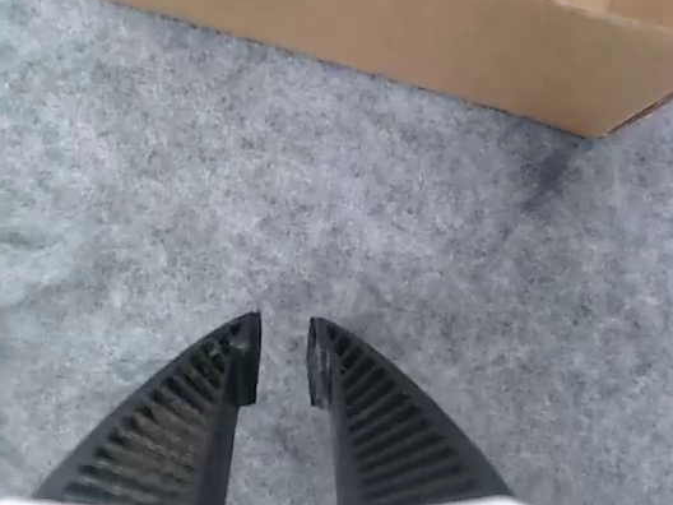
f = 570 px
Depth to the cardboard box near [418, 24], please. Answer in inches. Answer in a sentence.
The camera is separated from the cardboard box near [418, 24] by 5.2 in.
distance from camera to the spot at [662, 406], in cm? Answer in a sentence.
The z-distance from the camera to the spot at [662, 406] is 15.6 cm.
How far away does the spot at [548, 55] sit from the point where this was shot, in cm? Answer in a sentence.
The spot at [548, 55] appears at a camera distance of 13.4 cm.
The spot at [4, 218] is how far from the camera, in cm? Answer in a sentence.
Seen from the camera, the spot at [4, 218] lies at a depth of 13.9 cm.
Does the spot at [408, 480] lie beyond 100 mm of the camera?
no
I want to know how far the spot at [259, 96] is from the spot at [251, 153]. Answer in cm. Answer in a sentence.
Taking depth into account, the spot at [259, 96] and the spot at [251, 153] are 1.6 cm apart.
